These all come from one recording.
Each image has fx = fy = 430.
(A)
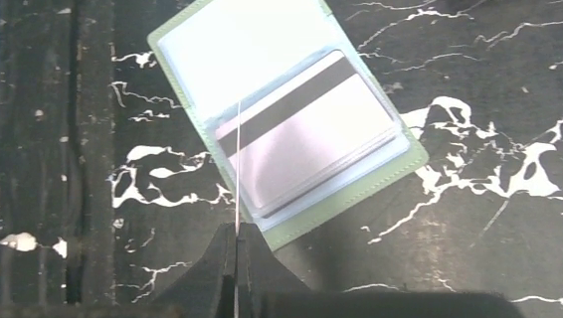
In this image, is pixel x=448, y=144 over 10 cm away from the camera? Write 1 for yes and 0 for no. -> 1
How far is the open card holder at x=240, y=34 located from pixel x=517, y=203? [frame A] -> Looks like 17.8 cm.
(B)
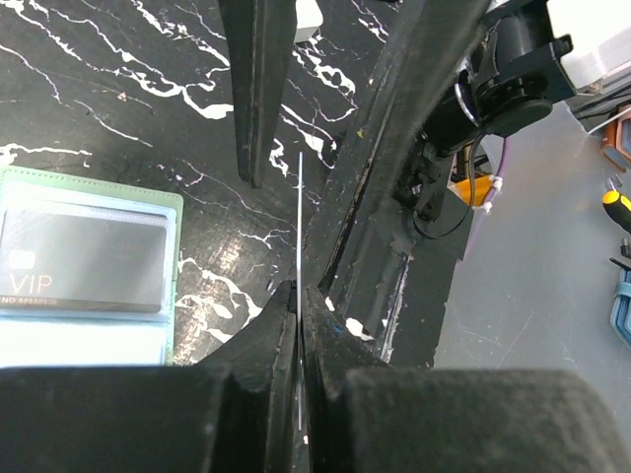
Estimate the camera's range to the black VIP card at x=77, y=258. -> Estimated at 23.5 cm.
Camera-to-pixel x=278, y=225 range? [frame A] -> Depth: 23.9 cm.
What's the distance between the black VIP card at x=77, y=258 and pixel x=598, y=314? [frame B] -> They're about 57.6 cm apart.
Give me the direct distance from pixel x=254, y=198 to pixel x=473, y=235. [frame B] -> Close to 24.3 cm.
